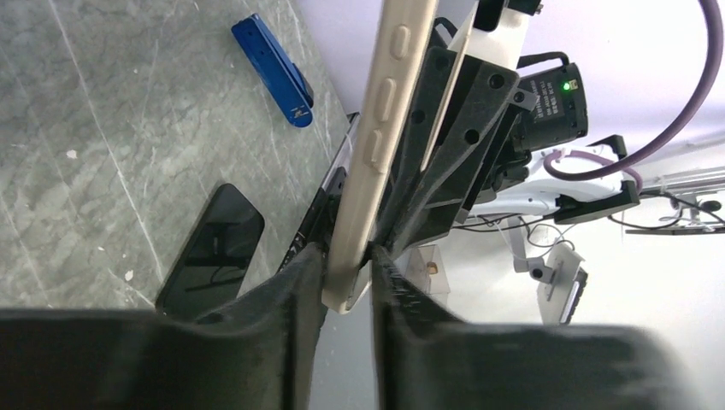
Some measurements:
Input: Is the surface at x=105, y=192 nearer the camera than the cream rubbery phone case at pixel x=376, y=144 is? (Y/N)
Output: N
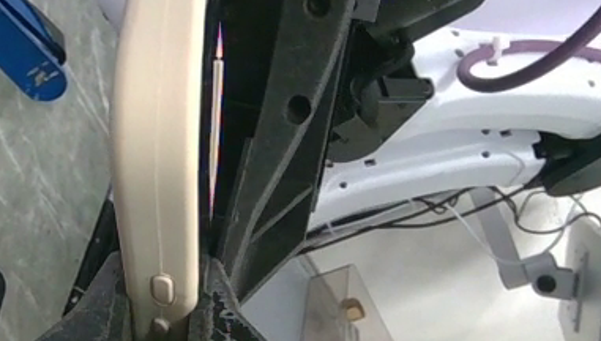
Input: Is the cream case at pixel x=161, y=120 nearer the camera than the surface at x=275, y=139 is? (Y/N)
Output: Y
